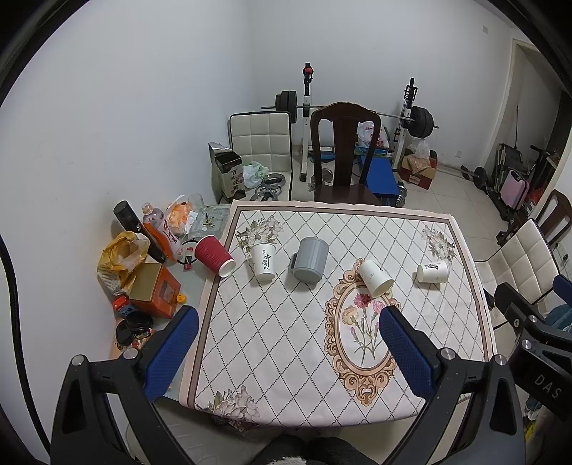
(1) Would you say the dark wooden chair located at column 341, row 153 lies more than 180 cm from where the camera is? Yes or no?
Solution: no
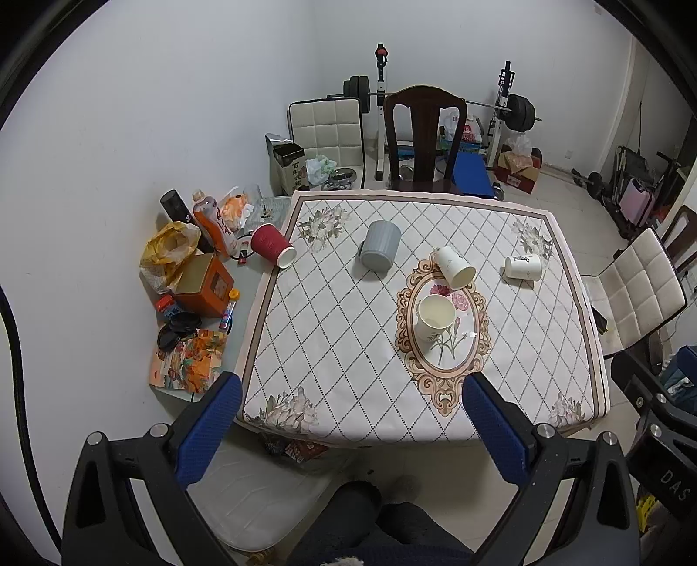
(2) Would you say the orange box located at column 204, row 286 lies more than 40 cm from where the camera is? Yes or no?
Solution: yes
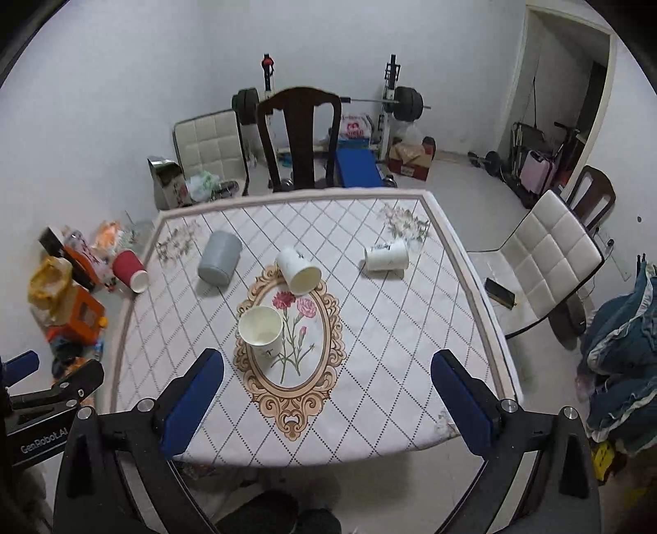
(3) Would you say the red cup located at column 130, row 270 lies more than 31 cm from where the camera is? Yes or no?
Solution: yes
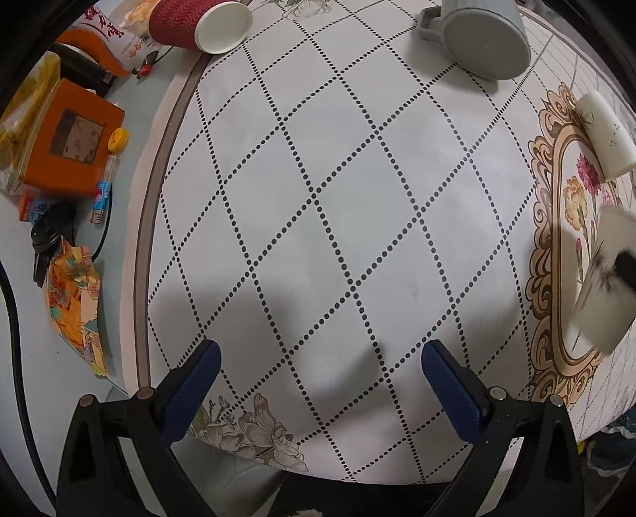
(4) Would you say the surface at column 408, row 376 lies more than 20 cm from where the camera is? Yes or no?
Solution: no
